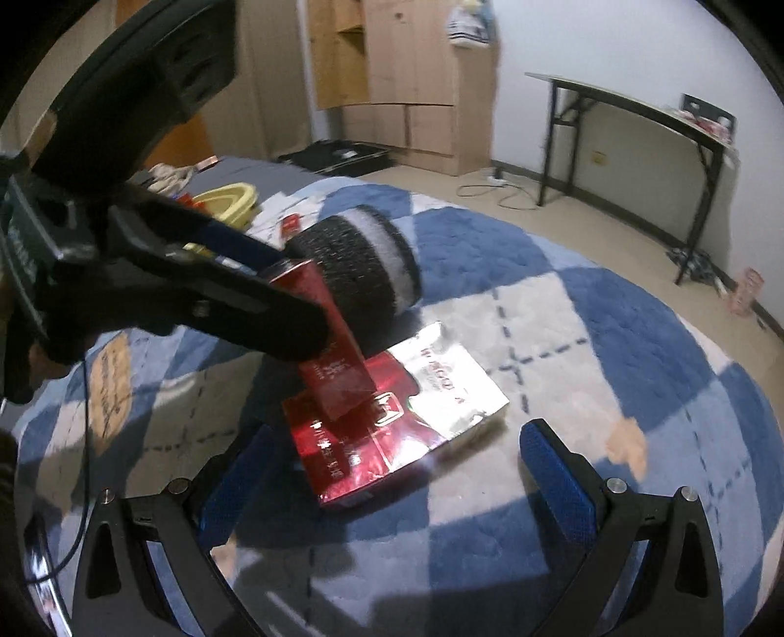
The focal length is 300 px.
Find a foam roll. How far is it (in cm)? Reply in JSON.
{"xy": [366, 259], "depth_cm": 15.8}
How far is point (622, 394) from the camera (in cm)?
14.5
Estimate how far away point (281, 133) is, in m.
1.81
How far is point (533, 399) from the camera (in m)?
0.16
